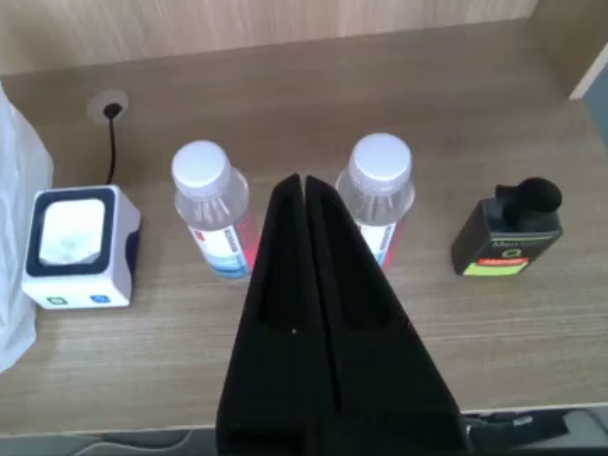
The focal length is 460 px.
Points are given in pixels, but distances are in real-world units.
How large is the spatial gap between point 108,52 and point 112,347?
39.4 centimetres

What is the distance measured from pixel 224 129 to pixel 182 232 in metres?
0.148

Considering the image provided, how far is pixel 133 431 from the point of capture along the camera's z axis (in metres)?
0.415

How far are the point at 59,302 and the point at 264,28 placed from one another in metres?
0.422

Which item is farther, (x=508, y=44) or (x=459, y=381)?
(x=508, y=44)

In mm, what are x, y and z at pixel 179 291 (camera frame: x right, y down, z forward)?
(-132, 67, 478)

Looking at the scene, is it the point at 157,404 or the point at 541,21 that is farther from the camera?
the point at 541,21

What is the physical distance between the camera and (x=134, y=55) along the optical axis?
60.2cm

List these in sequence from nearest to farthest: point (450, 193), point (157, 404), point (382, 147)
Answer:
point (382, 147), point (157, 404), point (450, 193)

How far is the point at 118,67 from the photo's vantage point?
61.2cm

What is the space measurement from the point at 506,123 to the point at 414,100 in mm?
114

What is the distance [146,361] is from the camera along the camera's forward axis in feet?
1.456

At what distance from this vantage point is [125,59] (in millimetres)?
609

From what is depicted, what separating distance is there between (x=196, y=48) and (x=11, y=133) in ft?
0.874

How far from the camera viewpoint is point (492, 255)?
43.3 cm

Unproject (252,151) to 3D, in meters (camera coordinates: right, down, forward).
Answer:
(-0.064, -0.094, 0.555)

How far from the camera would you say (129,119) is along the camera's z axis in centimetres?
58.0

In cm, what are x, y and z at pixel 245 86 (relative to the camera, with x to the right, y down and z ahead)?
(-7.8, -18.8, 59.7)

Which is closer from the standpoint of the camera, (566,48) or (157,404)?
(157,404)

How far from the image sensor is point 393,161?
1.087 feet

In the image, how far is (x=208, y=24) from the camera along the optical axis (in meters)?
0.577

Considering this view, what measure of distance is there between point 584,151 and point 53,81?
691 mm

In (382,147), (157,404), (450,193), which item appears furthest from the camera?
(450,193)
